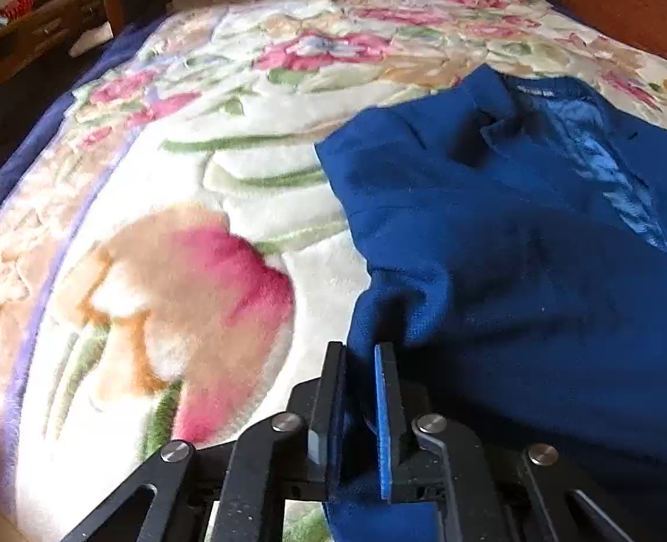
<question>Looking at this photo, what's the depth of the floral blanket near (167, 248) in millimetres?</question>
<answer>195 millimetres</answer>
<question>How much is the distance from the spot at pixel (666, 356) to the floral blanket near (167, 248) in millimetres?</question>
<answer>274 millimetres</answer>
<question>Would you say the spot at pixel (63, 332) or the spot at pixel (597, 194) is farther from the camera?</question>
<answer>the spot at pixel (597, 194)</answer>
<question>Report the depth difference of the spot at pixel (643, 246) with respect to the spot at pixel (155, 419). Measure in millimetres.</question>
<answer>23 millimetres</answer>
<question>Find the distance between the spot at pixel (666, 356) and the camera. Measure in millimetres.</question>
<answer>114 millimetres</answer>
<question>Roughly how far is the spot at pixel (63, 332) from the spot at pixel (497, 281) in the actual scene in millimetres?</question>
<answer>224 millimetres</answer>
